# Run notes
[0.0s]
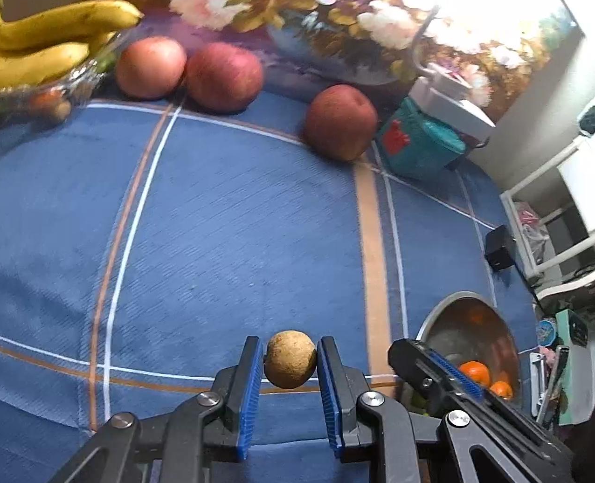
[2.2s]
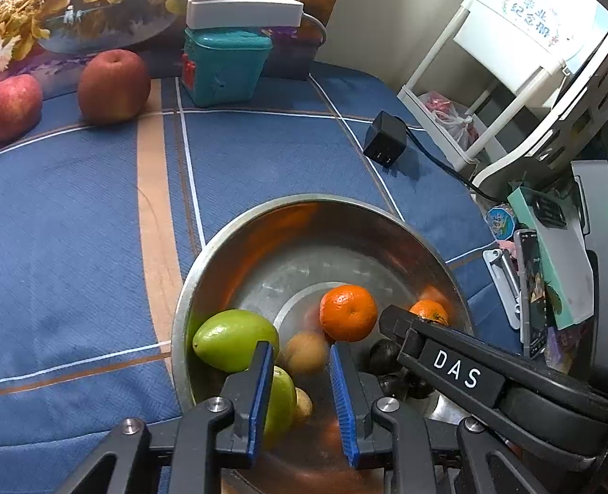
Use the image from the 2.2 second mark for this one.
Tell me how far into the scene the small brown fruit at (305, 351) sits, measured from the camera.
~0.181 m
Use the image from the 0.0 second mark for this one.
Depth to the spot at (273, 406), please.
~0.165 m
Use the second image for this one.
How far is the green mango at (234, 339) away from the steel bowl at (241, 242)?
~0.067 m
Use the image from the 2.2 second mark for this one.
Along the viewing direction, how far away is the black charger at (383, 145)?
~0.309 m
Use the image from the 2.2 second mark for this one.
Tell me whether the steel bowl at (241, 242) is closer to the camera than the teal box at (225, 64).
yep
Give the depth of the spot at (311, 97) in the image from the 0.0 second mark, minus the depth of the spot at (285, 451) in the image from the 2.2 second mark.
0.179 m
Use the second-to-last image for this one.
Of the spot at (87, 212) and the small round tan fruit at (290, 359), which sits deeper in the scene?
the spot at (87, 212)
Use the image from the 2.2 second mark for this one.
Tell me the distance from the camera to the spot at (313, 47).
~0.336 m
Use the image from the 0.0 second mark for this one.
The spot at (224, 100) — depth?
~0.244 m
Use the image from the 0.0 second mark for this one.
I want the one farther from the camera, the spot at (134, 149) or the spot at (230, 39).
the spot at (230, 39)
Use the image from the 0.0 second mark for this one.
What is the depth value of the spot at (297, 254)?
~0.225 m
